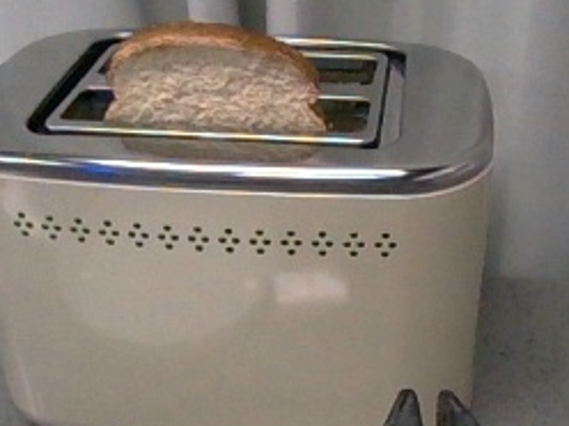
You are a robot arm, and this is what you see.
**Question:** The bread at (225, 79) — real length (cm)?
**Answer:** 9.1 cm.

